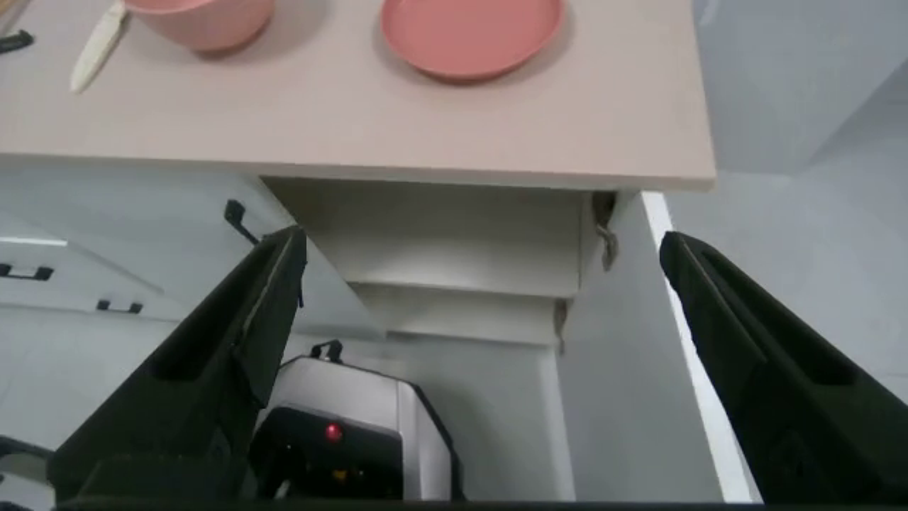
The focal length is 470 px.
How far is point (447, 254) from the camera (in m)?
0.74
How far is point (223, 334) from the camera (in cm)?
8.5
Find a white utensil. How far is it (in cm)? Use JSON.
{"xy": [105, 36], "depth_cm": 46.5}
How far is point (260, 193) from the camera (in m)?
0.50
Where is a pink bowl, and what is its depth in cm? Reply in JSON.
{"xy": [209, 26], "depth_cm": 42.3}
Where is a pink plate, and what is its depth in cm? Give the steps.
Position in the image: (464, 40)
Opposite edges: (386, 40), (549, 40)
Size in pixels = 549 - 386 = 163 px
Physical size ≈ 14.5 cm
Distance from the camera = focal length · physical size / size in pixels = 470 · 14.5 / 163 = 41.8 cm
